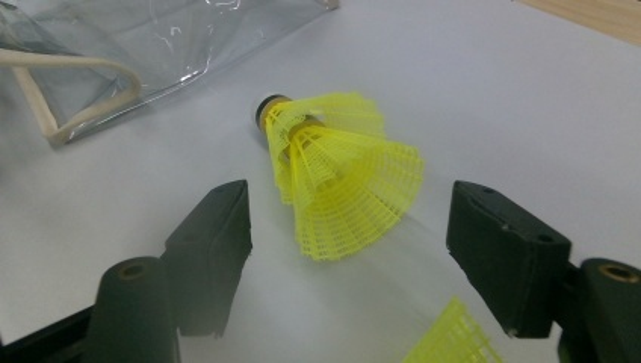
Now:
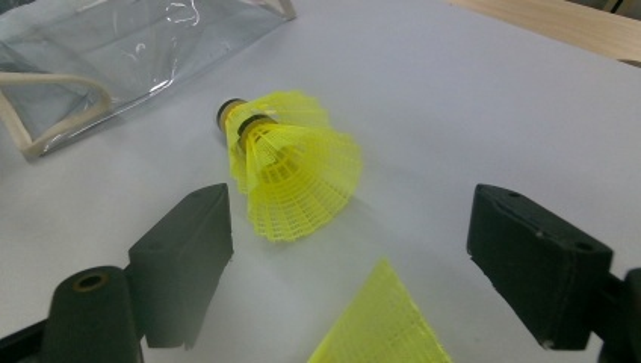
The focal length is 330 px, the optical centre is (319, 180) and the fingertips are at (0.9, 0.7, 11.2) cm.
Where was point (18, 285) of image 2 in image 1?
[40, 282]
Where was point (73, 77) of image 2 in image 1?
[104, 62]
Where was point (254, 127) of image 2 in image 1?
[300, 129]
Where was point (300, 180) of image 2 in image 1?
[346, 191]
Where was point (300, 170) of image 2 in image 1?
[346, 179]
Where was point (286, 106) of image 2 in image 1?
[336, 107]
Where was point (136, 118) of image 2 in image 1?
[167, 108]
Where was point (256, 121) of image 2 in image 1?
[302, 122]
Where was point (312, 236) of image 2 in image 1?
[357, 255]
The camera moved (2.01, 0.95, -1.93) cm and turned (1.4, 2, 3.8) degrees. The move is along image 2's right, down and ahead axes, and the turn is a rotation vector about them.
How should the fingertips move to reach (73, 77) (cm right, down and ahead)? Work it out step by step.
Same point in image 1: (104, 62)
Lens distortion: small
Without the rotation = (104, 62) rotated by (-1.4, -2, -3.8) degrees = (82, 83)
Disparity in x = 82 - 73 = 9 px, too small to triangulate
Depth by eye ≈ 21.3 cm
Right of the camera ≈ -16.1 cm
Down from the camera ≈ -6.7 cm
Offset = (right, down, depth) - fingertips = (-16.1, -6.7, 21.3) - (0.9, 0.7, 11.2) = (-17.0, -7.4, 10.1) cm
Is that point where the fingertips would close? no
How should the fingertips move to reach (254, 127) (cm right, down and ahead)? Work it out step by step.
Same point in image 1: (300, 129)
Lens distortion: small
Without the rotation = (300, 129) rotated by (-1.4, -2, -3.8) degrees = (285, 139)
Disparity in x = 285 - 254 = 31 px
Pixels from centre = 285 - 319 = -34 px
Depth = (focal length * move right - pixels from centre * move ahead) / disparity = (330 * 2.01 - (-34) * (-1.93)) / 31 = (663.3 - 65.62) / 31 = 597.68 / 31 = 19.3 cm
Right of the camera = (x - centre x) * depth / focal length = (254 - 319) * 19.3 / 330 = -3.8 cm
Down from the camera = (y - centre y) * depth / focal length = (127 - 180) * 19.3 / 330 = -3.1 cm
Offset = (right, down, depth) - fingertips = (-3.8, -3.1, 19.3) - (0.9, 0.7, 11.2) = (-4.7, -3.8, 8.1) cm
Is that point where the fingertips would close? no
